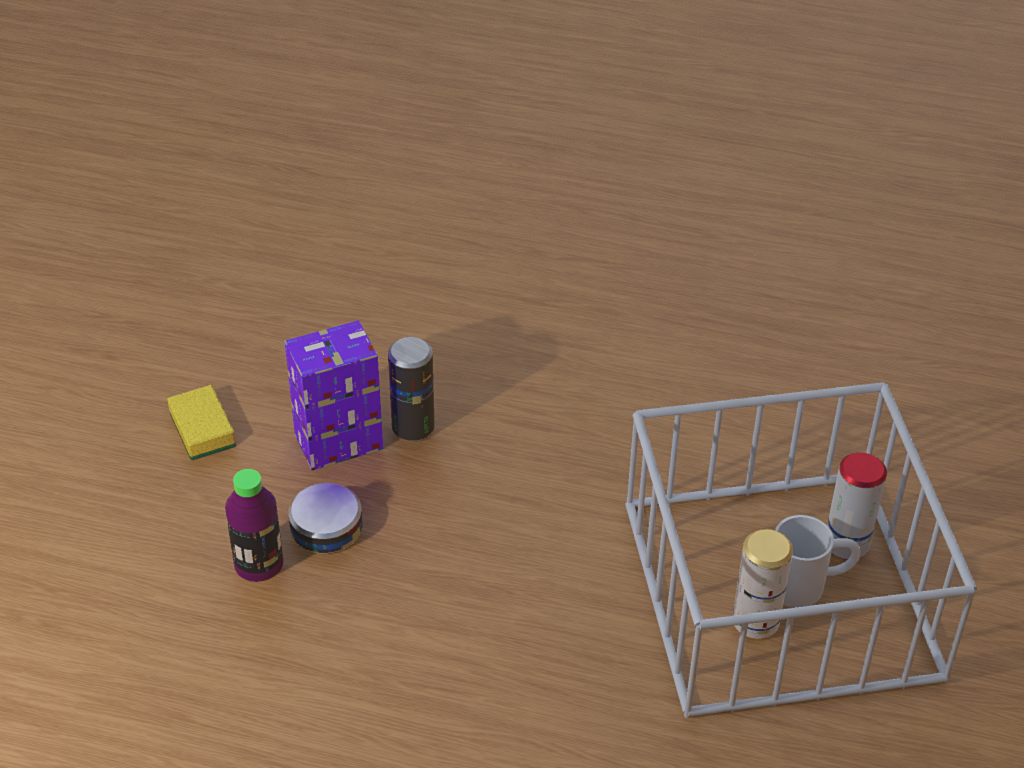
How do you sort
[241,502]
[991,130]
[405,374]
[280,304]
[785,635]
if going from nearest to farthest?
1. [785,635]
2. [241,502]
3. [405,374]
4. [280,304]
5. [991,130]

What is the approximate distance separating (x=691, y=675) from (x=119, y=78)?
1.394 m

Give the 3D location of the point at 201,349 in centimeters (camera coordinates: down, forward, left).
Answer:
(-4.5, 234.8, 40.1)

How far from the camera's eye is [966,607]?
6.222 ft

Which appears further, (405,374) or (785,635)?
(405,374)

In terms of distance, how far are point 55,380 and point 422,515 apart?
0.522 meters

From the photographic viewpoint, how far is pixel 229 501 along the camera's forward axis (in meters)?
2.019

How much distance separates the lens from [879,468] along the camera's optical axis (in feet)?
6.668

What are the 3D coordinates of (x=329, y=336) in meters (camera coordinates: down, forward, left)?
(-0.056, 2.134, 0.214)

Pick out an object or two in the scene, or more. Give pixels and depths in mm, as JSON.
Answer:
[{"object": "sponge", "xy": [201, 422], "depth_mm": 2216}, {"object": "box", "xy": [335, 394], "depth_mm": 2128}]

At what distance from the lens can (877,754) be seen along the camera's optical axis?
1.925 m

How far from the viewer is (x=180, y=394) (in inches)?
88.57

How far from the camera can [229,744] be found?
6.319 ft

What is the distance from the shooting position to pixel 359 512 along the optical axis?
83.17 inches

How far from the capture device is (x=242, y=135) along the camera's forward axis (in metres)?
2.665

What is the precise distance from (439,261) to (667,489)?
51.7cm

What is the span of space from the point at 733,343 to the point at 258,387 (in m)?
0.615
